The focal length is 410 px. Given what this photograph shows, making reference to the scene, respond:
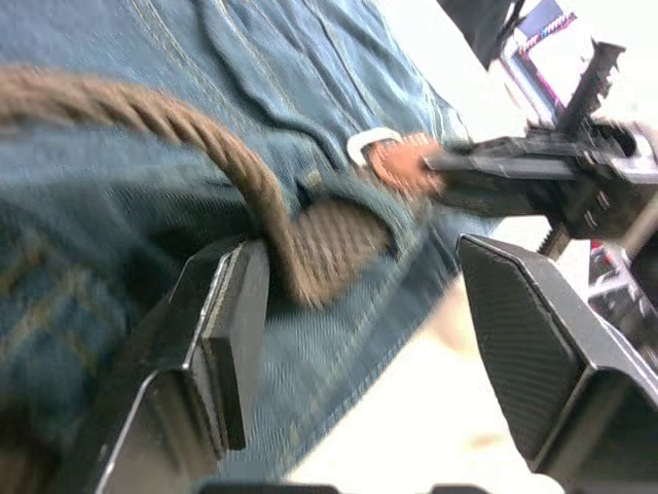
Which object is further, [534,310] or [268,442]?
[268,442]

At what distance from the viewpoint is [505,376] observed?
0.079m

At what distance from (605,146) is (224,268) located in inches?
6.43

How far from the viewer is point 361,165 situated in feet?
0.559

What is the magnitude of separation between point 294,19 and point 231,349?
0.243 metres

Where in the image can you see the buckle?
[370,139]

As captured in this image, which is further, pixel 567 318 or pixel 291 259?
pixel 291 259

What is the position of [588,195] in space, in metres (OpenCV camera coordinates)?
(0.102, -0.019, 0.157)

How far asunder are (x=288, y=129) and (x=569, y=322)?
13.9 cm

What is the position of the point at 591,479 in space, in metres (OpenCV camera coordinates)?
(0.042, 0.037, 0.063)

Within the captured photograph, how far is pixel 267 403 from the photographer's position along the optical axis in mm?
106

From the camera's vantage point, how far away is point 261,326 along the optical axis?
0.083 meters

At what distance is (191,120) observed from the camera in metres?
0.075

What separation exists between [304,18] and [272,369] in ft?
0.776

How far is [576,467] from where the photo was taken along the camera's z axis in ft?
0.213

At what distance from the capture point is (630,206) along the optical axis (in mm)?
151

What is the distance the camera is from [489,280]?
0.086 meters

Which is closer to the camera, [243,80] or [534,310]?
[534,310]
